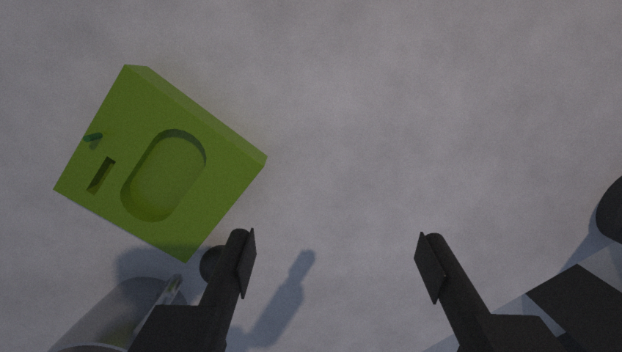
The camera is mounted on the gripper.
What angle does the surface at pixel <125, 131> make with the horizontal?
0°
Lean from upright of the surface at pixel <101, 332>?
3°
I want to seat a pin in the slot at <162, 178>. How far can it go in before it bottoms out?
1.3 centimeters
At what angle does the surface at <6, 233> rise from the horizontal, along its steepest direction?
0°
